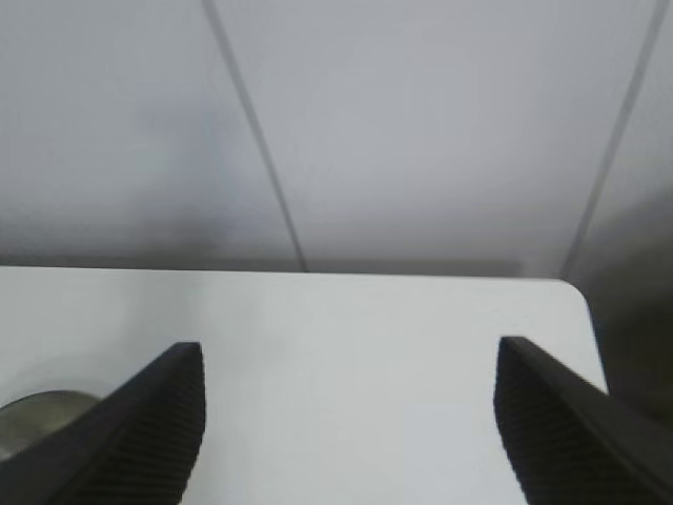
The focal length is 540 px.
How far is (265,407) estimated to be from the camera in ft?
1.98

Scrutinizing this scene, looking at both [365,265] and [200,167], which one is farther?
[365,265]

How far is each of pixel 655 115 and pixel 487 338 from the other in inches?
11.86

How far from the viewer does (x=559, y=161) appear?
0.54 m

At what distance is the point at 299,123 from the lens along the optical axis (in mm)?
516

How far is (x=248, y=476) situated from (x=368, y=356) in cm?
18.5

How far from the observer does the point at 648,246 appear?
647mm

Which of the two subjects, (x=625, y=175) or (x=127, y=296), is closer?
(x=625, y=175)

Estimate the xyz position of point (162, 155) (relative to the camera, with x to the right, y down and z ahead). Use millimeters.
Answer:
(-186, -90, 569)

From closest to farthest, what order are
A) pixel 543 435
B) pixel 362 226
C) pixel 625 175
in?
pixel 543 435 < pixel 625 175 < pixel 362 226

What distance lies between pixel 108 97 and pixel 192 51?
0.357 ft

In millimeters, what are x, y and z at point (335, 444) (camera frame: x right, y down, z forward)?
(-4, 215, 572)

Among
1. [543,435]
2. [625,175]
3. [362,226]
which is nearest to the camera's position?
[543,435]

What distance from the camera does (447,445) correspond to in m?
0.57

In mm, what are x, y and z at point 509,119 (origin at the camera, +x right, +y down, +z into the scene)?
(155, -111, 496)

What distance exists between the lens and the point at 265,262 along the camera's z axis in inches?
29.32

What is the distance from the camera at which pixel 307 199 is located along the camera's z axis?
0.62 metres

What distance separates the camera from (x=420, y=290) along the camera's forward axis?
2.299 feet

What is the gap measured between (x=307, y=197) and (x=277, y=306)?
161 millimetres

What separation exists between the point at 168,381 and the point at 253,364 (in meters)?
0.56

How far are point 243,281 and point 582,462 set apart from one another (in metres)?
0.66

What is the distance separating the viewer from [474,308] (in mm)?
679
